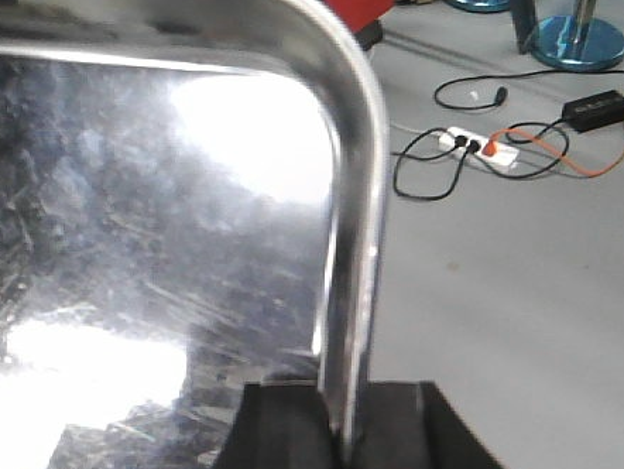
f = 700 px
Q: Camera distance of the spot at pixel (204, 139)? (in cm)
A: 16.0
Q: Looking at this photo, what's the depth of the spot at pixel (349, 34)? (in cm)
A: 15.0
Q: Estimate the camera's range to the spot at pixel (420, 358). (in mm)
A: 1635
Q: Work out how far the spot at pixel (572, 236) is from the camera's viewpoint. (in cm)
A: 137.9
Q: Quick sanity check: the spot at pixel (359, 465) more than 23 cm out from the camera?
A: no
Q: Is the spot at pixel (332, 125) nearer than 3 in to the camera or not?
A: no
